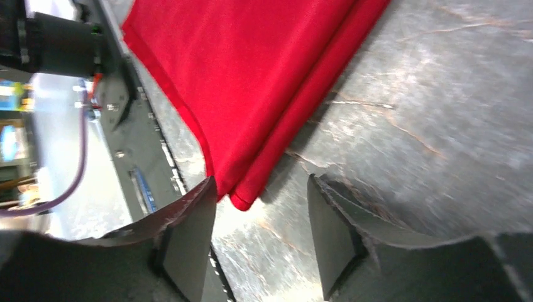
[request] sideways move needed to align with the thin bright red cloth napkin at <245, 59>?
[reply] 1.1 cm left
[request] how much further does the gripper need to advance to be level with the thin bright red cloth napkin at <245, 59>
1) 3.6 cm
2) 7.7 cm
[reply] 2)
